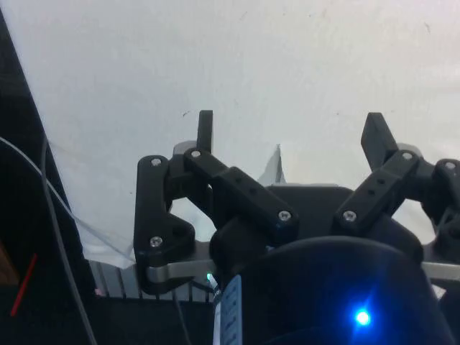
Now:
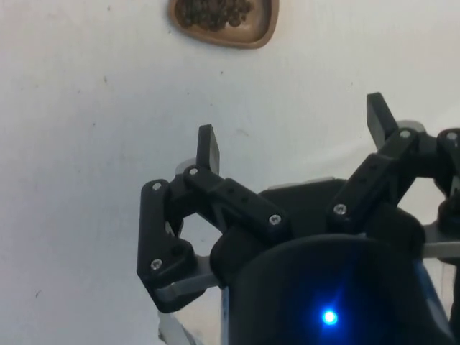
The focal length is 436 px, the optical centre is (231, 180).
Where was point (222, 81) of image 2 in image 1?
out of view
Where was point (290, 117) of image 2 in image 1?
out of view
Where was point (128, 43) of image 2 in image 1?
out of view
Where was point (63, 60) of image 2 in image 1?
out of view
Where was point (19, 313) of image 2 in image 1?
[161, 128]
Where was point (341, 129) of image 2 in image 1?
out of view
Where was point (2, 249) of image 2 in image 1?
[183, 67]
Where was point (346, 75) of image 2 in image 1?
out of view
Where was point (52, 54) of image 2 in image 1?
out of view
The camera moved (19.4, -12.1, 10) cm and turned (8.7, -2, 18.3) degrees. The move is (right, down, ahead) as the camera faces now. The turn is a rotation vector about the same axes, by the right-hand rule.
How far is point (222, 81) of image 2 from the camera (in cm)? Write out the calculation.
Same point in image 1: out of view, so can't triangulate
Depth ≈ 43.4 cm
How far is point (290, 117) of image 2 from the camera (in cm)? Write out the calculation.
Same point in image 1: out of view, so can't triangulate
Depth ≈ 46.8 cm
